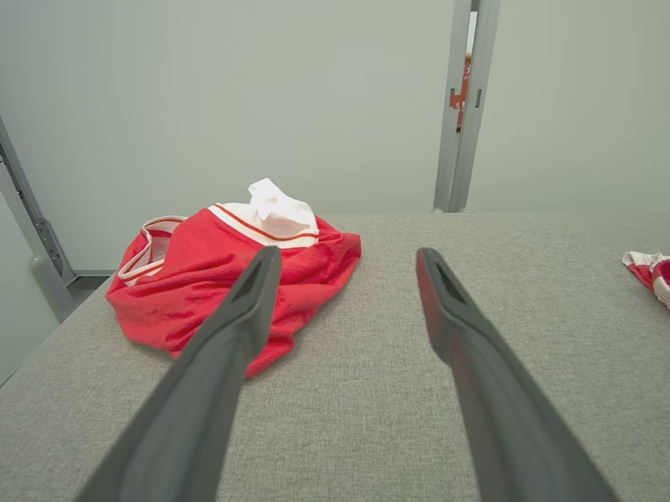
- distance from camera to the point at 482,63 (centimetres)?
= 63.8
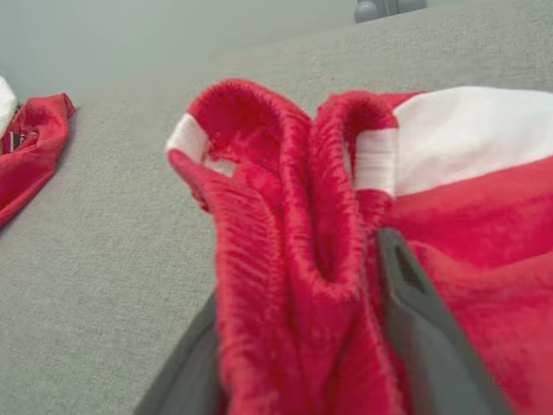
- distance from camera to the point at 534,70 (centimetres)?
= 20.7
